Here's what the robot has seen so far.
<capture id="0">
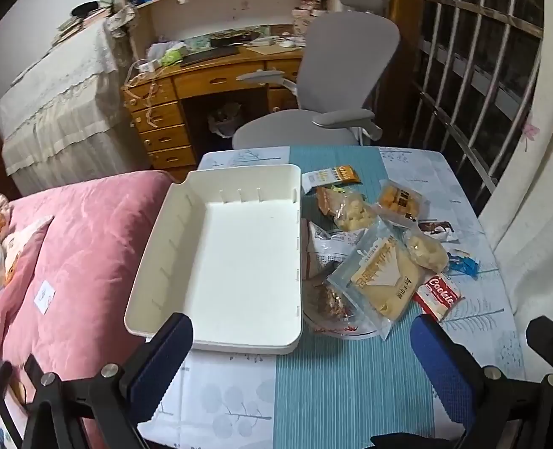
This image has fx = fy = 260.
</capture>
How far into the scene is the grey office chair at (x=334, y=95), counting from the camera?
about 92.6 centimeters
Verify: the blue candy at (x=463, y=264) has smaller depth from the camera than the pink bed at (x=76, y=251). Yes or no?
yes
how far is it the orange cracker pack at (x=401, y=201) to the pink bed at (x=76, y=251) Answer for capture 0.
about 94.4 centimeters
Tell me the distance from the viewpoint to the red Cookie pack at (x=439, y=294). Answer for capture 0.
about 35.5 centimeters
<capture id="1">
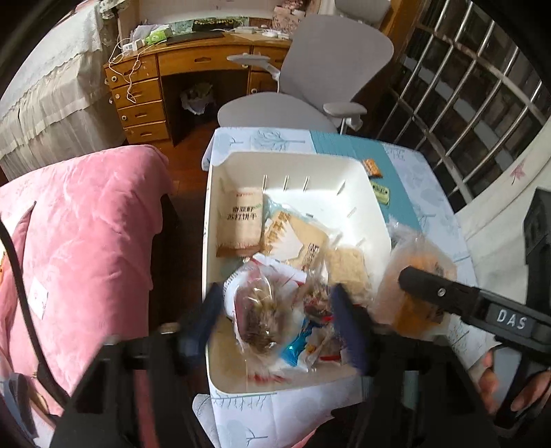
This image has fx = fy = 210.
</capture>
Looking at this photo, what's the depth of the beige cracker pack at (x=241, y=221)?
about 31.8 centimeters
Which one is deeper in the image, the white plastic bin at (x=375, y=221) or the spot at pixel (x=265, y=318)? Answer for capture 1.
the white plastic bin at (x=375, y=221)
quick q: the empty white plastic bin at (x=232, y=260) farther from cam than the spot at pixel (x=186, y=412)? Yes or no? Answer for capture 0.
yes
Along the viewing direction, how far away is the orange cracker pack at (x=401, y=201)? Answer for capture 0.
about 44.7 centimeters
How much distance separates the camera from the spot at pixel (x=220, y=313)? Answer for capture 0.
about 39.4 centimeters
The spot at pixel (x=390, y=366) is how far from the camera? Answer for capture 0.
about 31.0 centimeters
